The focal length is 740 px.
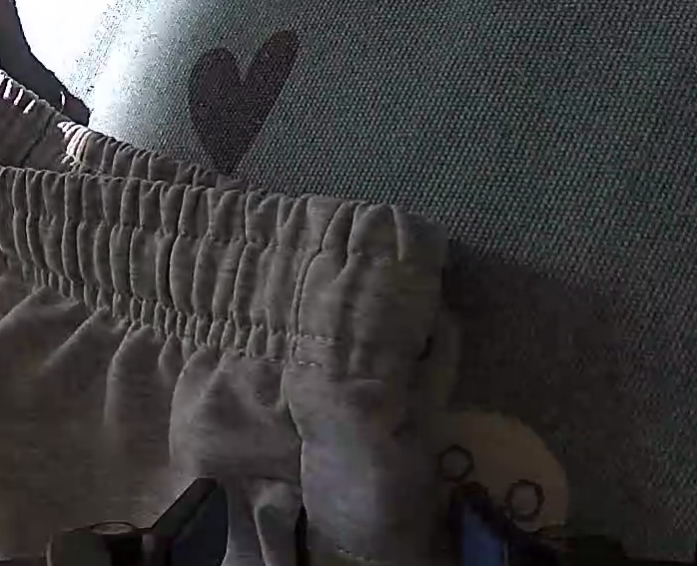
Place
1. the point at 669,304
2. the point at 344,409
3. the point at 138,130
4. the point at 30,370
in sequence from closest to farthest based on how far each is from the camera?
the point at 344,409 < the point at 669,304 < the point at 30,370 < the point at 138,130

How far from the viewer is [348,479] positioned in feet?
0.42

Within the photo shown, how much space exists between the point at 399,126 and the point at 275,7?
59mm

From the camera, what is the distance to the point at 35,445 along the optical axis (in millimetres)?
166

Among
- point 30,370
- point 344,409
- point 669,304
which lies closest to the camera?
point 344,409

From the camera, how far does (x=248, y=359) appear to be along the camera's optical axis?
0.14 metres

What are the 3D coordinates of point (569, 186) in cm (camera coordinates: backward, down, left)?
(-16.2, -2.2, -5.0)

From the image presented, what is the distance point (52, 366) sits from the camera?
6.61 inches

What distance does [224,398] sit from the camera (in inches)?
5.68

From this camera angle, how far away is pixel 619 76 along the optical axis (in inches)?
6.33

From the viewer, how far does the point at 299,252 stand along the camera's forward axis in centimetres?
13.8

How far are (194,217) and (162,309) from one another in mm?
22

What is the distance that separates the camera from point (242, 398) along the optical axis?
0.14 metres

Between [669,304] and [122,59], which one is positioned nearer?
[669,304]

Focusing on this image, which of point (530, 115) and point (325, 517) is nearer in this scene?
point (325, 517)

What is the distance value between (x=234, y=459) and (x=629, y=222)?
0.320 feet

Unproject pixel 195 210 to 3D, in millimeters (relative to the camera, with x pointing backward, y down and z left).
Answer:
(-150, -15, 31)

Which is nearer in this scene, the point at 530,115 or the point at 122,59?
the point at 530,115

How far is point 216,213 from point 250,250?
11 mm

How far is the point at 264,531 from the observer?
13.5 cm

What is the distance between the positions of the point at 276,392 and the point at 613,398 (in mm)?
71

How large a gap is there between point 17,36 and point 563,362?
224 mm

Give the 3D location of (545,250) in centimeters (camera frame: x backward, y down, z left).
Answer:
(-16.2, -0.8, -4.4)
